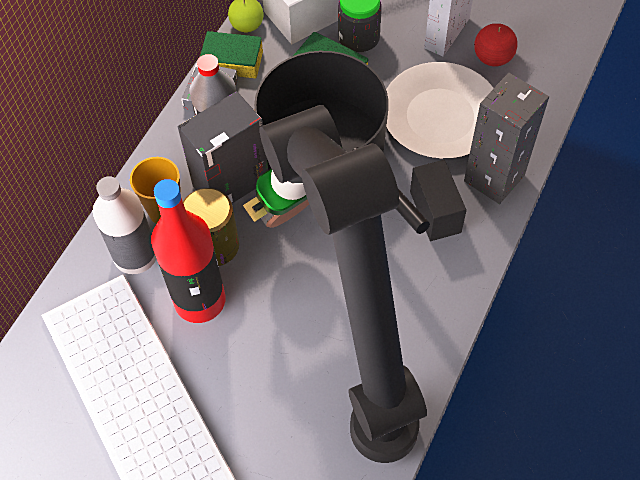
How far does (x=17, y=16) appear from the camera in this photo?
1.623m

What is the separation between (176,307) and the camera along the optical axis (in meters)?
1.346

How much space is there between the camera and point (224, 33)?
1579mm

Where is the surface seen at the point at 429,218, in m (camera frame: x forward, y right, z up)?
(1.387, 0.160, 0.031)

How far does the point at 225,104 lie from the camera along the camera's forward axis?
1.353 m

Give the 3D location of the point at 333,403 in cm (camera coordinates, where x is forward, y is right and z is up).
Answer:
(130.3, 1.9, -22.5)

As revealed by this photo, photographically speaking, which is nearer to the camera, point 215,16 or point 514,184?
point 514,184

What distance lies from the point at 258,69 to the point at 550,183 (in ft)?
3.281

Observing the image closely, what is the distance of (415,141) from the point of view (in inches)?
58.97

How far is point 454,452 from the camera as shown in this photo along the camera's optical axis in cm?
199.6

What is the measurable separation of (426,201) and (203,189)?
0.322m

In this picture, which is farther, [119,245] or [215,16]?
[215,16]

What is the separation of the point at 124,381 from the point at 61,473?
0.145m

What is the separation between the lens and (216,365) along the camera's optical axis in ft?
4.373

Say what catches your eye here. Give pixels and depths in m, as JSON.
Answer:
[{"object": "keyboard", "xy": [133, 388], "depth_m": 1.301}, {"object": "box", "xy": [225, 147], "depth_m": 1.335}]

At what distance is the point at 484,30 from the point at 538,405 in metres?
0.881

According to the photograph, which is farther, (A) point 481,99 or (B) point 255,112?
(A) point 481,99

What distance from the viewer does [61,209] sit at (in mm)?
2018
